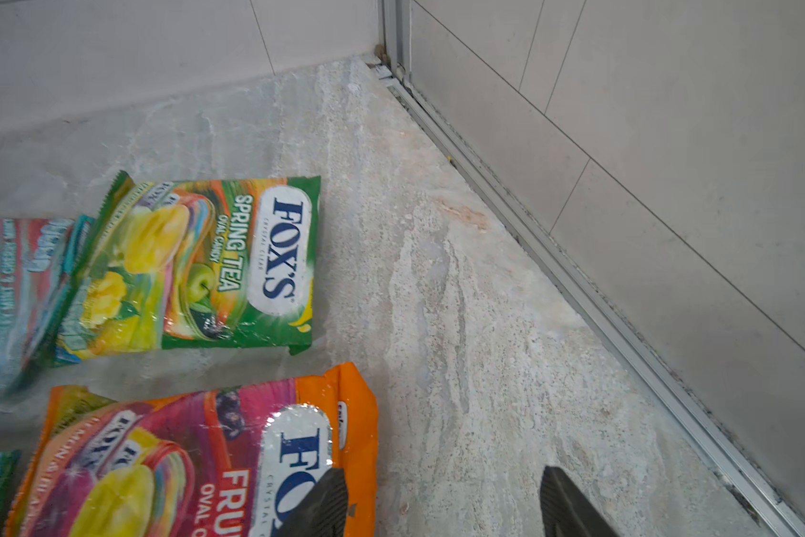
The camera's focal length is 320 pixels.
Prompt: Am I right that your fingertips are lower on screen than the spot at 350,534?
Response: no

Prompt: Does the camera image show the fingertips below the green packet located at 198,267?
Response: yes

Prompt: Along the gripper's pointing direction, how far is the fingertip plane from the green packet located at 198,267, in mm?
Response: ~133 millimetres

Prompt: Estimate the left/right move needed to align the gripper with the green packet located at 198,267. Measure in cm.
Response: left: 15.3 centimetres

